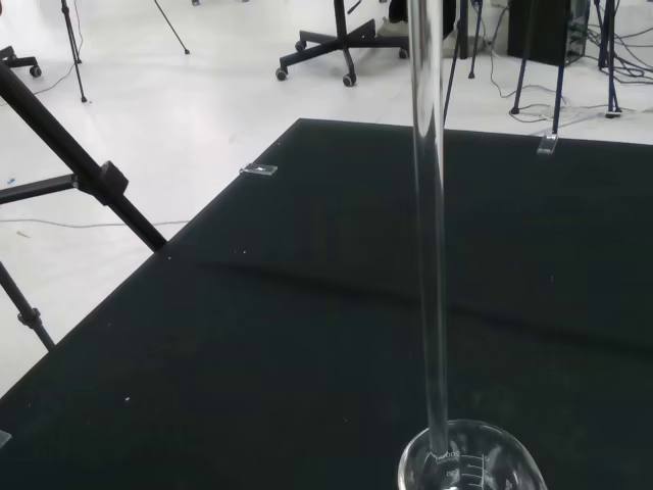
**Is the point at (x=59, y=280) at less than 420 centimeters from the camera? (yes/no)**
Yes.

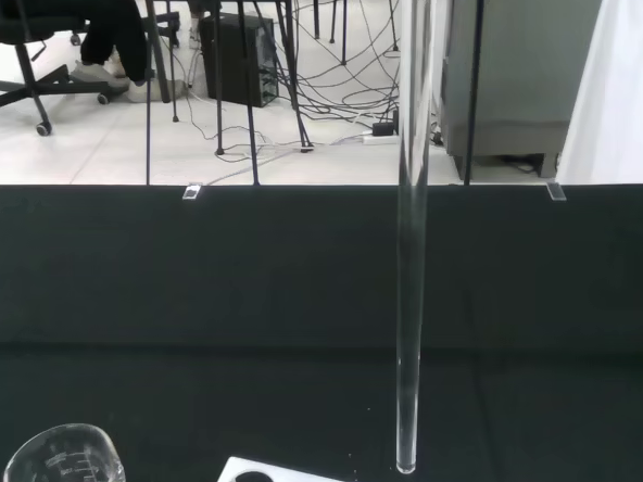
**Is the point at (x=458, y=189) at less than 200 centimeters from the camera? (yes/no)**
Yes.

